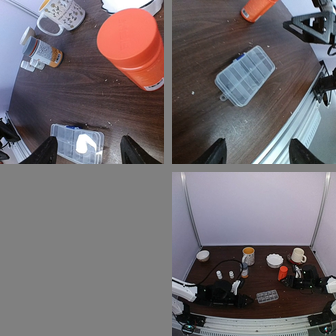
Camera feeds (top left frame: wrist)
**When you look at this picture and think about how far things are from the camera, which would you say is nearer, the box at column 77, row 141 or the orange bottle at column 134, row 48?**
orange bottle

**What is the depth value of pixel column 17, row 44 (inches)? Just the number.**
27.2

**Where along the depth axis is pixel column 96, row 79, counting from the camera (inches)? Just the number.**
8.7

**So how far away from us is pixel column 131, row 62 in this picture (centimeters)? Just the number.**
7.4

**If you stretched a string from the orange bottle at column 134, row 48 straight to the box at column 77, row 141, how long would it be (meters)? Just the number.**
0.185

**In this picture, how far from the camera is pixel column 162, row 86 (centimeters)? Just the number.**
13.2

